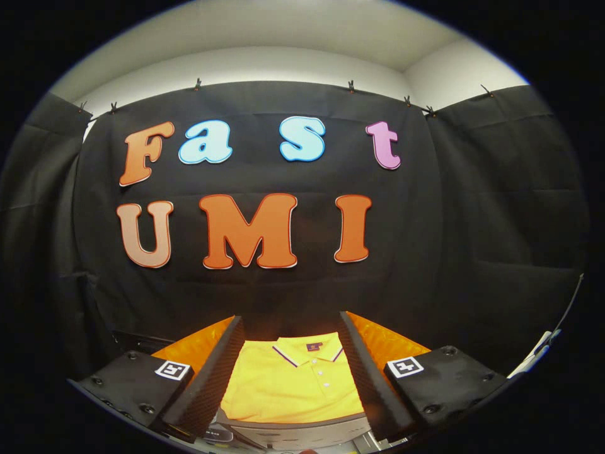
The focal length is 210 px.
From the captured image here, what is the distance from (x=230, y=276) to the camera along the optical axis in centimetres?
76.2

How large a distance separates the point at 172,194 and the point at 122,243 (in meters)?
0.393

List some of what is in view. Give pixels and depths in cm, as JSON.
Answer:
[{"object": "folded yellow polo shirt", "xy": [292, 381], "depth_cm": 29.5}]

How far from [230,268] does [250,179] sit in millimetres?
411

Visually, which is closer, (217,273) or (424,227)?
(217,273)

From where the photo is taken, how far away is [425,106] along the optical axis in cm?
101.5

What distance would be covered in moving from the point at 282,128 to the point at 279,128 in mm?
11

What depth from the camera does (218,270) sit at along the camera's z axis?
75.4cm

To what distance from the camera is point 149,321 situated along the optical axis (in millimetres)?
720

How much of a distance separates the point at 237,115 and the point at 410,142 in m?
0.867

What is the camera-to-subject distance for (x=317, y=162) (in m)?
0.815

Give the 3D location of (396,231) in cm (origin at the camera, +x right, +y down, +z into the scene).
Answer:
(41.9, 2.1, 85.8)

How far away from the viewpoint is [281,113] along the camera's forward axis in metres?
0.807

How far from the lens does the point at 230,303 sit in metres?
0.766

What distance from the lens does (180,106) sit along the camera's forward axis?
72.6 centimetres

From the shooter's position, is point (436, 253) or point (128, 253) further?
point (436, 253)

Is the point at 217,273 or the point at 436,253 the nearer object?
the point at 217,273

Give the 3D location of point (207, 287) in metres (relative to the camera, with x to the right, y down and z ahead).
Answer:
(-0.391, 0.282, 0.750)
